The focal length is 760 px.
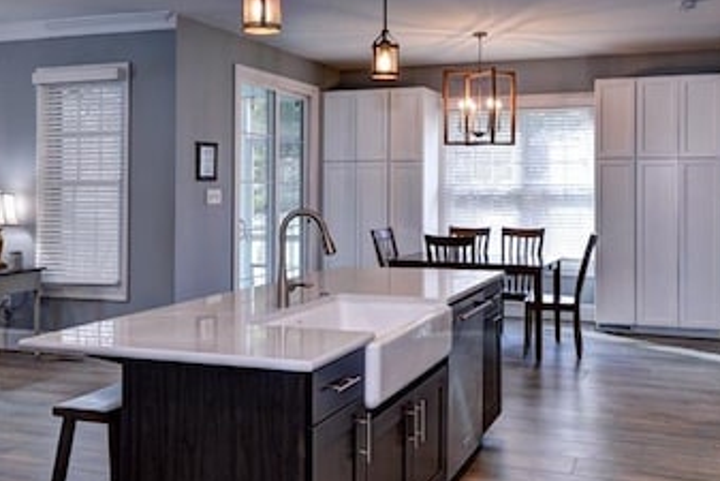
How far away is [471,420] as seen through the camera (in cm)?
359

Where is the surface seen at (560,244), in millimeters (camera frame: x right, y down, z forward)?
(2057, 39, 7649)

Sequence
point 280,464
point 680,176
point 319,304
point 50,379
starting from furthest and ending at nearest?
point 680,176, point 50,379, point 319,304, point 280,464

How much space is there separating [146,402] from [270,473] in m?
0.41

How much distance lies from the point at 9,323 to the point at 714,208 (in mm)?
6103

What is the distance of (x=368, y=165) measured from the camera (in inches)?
303

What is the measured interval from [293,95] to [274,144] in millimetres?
582

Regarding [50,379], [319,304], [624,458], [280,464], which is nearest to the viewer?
[280,464]

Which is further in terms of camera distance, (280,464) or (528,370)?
(528,370)

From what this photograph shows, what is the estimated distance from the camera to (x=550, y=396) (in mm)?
4859

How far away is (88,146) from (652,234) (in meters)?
4.87

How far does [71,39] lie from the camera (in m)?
6.23

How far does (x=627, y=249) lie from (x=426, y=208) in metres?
1.98

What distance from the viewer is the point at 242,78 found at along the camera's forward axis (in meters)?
6.61

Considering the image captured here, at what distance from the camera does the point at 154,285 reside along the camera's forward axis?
6.02 metres

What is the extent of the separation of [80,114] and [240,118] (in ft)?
4.18

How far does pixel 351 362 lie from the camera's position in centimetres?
226

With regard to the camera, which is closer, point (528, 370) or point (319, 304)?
point (319, 304)

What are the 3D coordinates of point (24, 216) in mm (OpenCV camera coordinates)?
(-2772, -207, 6496)

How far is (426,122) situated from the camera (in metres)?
7.48

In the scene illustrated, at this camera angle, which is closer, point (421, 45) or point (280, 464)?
point (280, 464)

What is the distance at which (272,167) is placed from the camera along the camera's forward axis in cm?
726

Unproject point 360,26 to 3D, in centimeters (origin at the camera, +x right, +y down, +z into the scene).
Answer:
(1, -173, 607)
